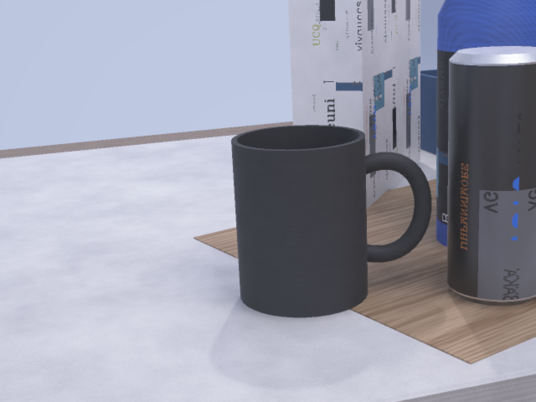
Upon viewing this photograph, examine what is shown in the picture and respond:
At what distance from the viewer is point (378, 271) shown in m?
0.509

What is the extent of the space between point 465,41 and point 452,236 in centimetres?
12.6

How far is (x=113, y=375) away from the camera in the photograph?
0.393m

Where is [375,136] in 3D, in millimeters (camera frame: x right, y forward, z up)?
(84, 650, 50)

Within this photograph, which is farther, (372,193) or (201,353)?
(372,193)

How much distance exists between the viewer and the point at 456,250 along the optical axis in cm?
45.4

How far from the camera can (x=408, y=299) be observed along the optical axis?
46.4 centimetres

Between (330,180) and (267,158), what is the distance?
3.4 cm

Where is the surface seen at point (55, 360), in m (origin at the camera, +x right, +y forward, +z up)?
(-0.105, 0.412, -0.079)

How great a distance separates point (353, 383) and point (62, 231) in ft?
1.059

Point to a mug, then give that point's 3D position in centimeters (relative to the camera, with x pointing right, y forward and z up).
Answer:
(312,218), at (2.3, 43.2, -0.9)

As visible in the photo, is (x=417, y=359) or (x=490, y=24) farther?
(x=490, y=24)

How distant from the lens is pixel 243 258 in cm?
46.0

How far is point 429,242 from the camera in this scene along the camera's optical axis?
55.9cm

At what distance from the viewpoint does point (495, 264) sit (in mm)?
440

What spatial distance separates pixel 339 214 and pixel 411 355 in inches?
3.26

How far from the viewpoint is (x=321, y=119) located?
63.0 centimetres

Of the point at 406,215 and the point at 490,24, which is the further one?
the point at 406,215
